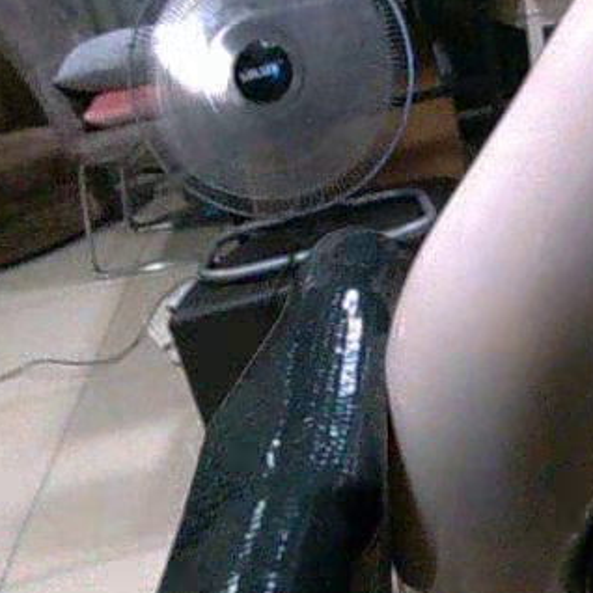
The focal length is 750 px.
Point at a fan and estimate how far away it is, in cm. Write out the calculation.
Location: (271, 62)
Endpoints: (142, 130), (412, 59)
Size in pixels = √((412 - 142)² + (130 - 59)²) = 279 px
True size ≈ 41.0 cm
Depth = focal length · true size / size in pixels = 750 · 41.0 / 279 = 110.2 cm
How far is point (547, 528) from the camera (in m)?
0.064
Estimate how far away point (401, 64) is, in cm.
110.4
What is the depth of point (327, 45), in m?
1.089
